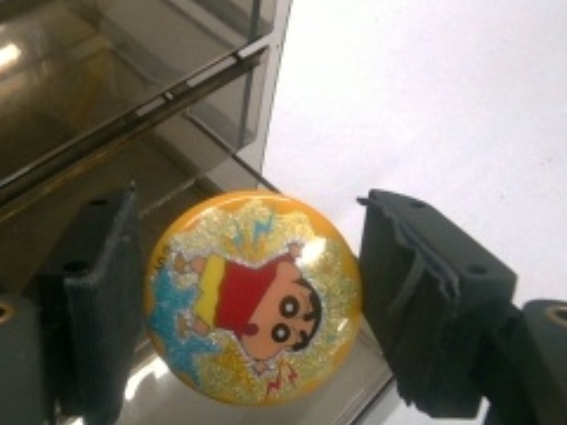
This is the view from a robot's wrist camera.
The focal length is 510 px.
The real-world width of the round yellow badge is close to 4.5 cm.
The photo places the round yellow badge at a depth of 10.2 cm.
